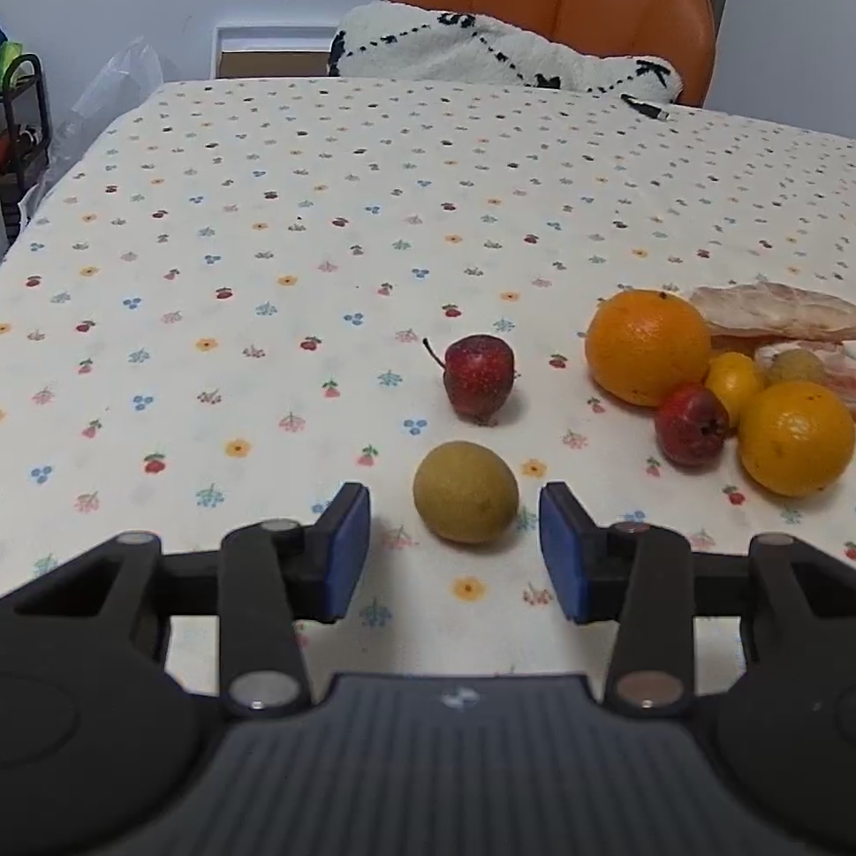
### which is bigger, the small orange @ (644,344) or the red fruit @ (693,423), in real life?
small orange

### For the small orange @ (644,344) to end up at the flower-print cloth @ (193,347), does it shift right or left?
left

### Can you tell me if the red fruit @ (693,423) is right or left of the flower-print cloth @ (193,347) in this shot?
right

